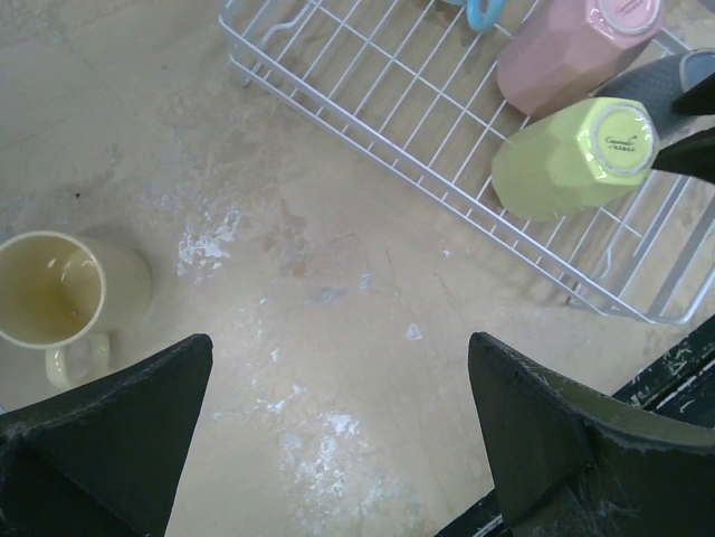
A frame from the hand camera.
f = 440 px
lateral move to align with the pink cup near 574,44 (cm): right 16
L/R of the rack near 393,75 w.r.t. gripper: right
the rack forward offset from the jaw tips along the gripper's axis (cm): 35
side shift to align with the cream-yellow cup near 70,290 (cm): left 25
